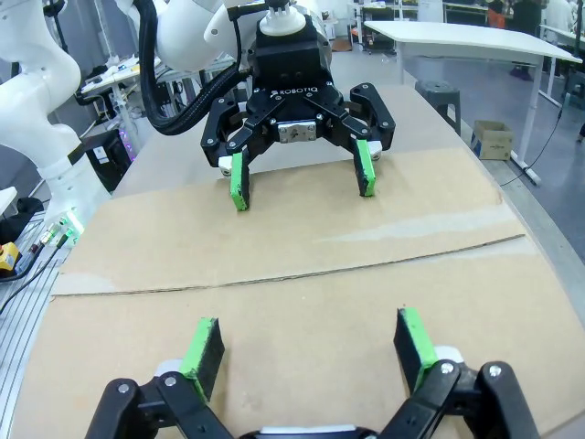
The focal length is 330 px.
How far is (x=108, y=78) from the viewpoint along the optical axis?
1.70m

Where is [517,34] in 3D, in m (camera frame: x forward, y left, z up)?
(1.496, -1.427, 1.225)

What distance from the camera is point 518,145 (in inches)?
78.84

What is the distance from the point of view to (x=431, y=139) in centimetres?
49.6

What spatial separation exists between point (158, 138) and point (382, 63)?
3.81 meters

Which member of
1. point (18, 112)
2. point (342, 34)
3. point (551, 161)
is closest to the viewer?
point (18, 112)

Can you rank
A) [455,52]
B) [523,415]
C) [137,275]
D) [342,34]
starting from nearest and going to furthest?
[523,415] < [137,275] < [455,52] < [342,34]

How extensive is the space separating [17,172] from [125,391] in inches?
136.45

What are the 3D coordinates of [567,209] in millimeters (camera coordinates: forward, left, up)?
(1470, -1610, 102)

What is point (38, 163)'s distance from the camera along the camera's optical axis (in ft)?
1.63

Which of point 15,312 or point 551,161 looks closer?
point 15,312

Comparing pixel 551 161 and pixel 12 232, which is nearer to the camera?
pixel 12 232

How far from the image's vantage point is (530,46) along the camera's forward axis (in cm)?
122.5

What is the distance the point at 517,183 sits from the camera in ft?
5.54

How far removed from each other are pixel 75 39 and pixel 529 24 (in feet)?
20.14

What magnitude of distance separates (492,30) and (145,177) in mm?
2079

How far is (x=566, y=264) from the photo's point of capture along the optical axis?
47.31 inches

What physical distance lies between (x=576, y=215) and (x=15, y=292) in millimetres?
2445

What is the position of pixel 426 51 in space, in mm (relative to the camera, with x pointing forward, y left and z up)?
(1213, -576, 758)

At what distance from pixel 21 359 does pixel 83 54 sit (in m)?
4.29

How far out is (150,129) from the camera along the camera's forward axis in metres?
2.03

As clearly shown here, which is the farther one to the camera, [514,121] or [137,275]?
[514,121]

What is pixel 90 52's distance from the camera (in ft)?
10.95
